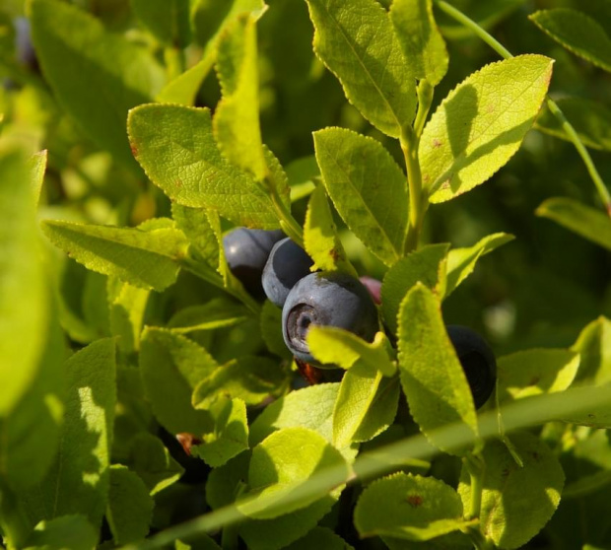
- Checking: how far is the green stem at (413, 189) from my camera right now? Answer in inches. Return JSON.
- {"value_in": 4.3}
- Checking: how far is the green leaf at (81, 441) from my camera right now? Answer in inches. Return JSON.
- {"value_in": 4.0}
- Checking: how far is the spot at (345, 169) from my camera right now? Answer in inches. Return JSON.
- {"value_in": 4.2}
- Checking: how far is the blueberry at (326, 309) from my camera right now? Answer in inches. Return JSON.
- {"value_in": 4.1}
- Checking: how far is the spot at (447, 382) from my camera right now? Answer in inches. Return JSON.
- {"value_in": 3.8}
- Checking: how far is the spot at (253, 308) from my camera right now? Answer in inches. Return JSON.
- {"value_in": 4.8}
